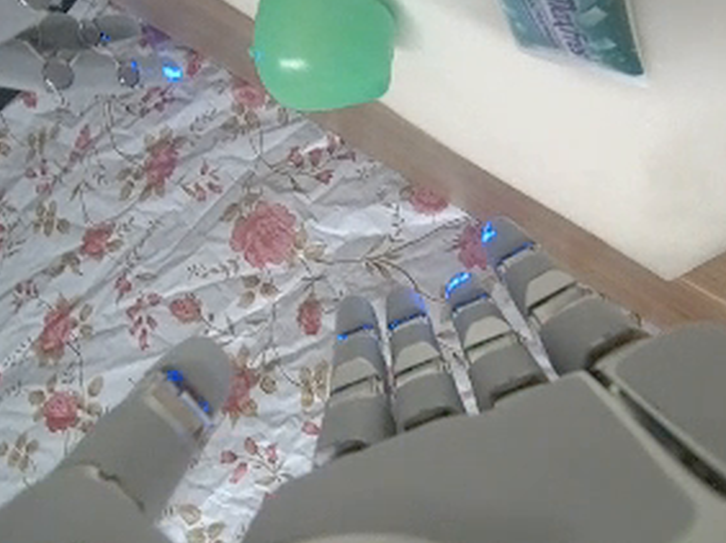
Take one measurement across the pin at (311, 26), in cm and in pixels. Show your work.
Physical size ≈ 7.1 cm
Opposite edges: (255, 16), (394, 42)
Size in pixels = √((394 − 255)² + (42 − 16)²) = 141 px
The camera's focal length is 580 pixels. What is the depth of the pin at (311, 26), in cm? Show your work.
Distance from the camera = focal length × physical size ÷ size in pixels = 580 × 7.1 ÷ 141 = 29.2 cm
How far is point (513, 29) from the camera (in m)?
0.23
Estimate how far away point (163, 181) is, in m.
0.77
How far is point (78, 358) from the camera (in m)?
0.74
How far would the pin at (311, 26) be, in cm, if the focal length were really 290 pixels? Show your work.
Distance from the camera = focal length × physical size ÷ size in pixels = 290 × 7.1 ÷ 141 = 14.6 cm
